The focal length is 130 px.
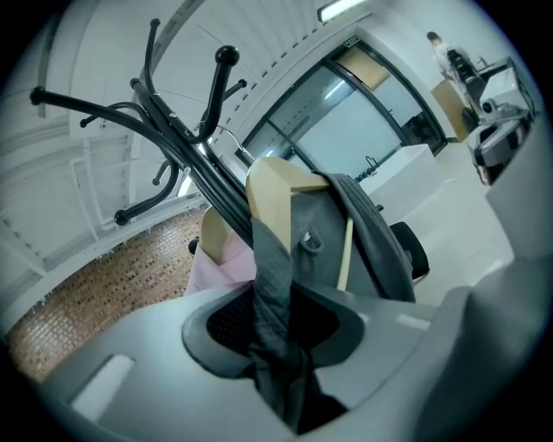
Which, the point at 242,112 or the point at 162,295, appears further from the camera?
the point at 242,112

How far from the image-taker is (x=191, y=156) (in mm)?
138

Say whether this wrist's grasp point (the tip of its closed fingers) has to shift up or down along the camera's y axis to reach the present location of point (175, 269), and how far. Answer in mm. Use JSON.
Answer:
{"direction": "down", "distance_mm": 811}

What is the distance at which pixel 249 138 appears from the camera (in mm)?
2456

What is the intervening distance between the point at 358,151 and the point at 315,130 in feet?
2.755

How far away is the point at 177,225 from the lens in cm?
227.0

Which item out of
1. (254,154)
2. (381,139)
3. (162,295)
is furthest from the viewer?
(254,154)

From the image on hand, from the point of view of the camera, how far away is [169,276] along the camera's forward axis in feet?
5.537

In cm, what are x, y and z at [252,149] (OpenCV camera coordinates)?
(-44.6, -146.8, 258.2)

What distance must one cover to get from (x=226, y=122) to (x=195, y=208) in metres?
1.977

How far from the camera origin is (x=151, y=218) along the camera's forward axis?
1.861 meters

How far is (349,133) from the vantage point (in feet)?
6.106

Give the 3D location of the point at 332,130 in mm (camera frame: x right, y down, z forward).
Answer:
(1032, -1553, 1945)

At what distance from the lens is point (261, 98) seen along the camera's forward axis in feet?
5.645

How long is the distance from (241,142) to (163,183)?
1711 millimetres

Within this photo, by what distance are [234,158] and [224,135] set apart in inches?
20.14

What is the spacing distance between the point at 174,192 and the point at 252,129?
1978 millimetres

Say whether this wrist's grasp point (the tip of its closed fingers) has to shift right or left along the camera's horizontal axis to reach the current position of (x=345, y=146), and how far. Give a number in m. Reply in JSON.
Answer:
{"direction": "right", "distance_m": 1.254}

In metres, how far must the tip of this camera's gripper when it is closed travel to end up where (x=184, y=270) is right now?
2.525

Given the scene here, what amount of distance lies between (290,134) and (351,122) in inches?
44.05

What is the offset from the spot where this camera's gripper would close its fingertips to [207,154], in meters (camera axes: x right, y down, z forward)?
(-0.094, -0.137, 0.041)

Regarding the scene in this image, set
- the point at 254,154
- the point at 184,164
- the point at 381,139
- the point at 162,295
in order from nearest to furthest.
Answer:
the point at 184,164 → the point at 162,295 → the point at 381,139 → the point at 254,154

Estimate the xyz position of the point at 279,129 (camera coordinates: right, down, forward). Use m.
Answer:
(0.112, -1.732, 2.238)

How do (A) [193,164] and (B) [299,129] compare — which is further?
(B) [299,129]

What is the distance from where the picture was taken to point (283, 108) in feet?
6.745

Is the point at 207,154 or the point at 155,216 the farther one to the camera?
the point at 155,216

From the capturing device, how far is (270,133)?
2.327 m
